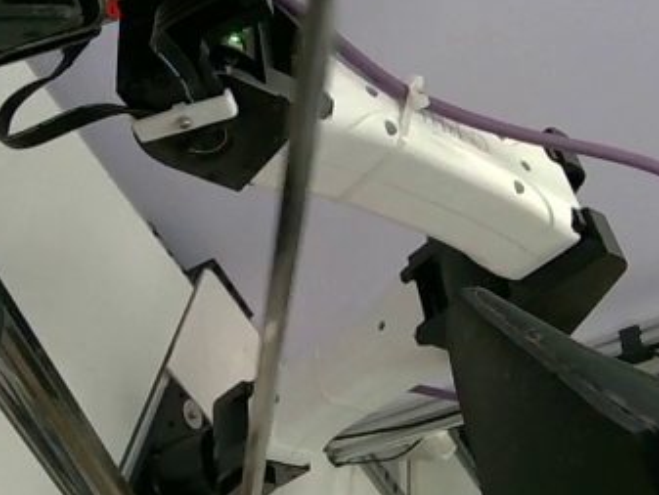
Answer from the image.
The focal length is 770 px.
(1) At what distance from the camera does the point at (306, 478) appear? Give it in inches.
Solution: About 36.5 inches.
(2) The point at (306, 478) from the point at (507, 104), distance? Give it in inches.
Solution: ~19.3 inches
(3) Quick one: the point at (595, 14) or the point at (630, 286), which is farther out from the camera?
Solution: I'd go with the point at (630, 286).
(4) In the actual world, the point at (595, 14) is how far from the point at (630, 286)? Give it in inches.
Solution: Approximately 12.4 inches.
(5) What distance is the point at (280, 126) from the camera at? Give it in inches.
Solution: It's about 11.9 inches away.
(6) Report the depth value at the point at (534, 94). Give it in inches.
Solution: Roughly 30.3 inches from the viewpoint.
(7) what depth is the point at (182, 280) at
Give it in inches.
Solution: 33.6 inches, roughly.
